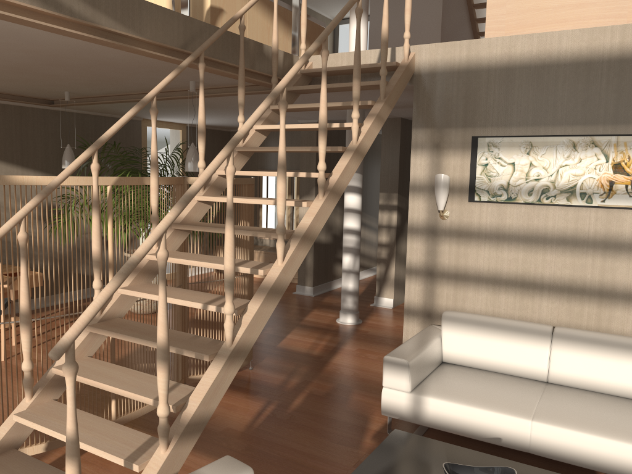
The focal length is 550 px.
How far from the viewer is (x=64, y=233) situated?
21.3 ft

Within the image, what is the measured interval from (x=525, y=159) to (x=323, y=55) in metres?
1.73

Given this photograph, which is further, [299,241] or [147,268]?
[147,268]

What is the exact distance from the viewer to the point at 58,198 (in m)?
6.73

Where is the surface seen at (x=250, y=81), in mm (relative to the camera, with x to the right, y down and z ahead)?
(-513, -1229, 4315)

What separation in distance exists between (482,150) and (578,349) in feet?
5.07

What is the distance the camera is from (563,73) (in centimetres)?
376

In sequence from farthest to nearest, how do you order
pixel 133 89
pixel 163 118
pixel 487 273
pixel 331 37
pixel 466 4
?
1. pixel 331 37
2. pixel 466 4
3. pixel 163 118
4. pixel 133 89
5. pixel 487 273

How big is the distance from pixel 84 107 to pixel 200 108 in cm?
351

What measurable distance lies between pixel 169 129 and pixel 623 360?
268 inches

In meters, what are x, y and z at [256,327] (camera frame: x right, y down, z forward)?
(-0.30, 0.45, 2.71)

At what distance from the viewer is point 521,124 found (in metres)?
3.92

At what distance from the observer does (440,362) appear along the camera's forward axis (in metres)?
3.82

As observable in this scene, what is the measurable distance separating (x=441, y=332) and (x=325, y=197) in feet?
4.76

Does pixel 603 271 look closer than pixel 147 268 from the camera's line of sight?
No

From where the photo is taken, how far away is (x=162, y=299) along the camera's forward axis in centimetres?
218

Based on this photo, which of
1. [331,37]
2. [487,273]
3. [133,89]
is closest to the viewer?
[487,273]

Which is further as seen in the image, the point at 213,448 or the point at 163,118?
the point at 163,118

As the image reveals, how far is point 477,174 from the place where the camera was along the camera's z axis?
4094mm

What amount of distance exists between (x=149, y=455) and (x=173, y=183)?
193cm

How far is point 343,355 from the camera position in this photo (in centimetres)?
513

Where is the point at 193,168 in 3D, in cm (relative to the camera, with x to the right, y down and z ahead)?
(-110, -61, 490)

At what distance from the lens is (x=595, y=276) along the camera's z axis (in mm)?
3764
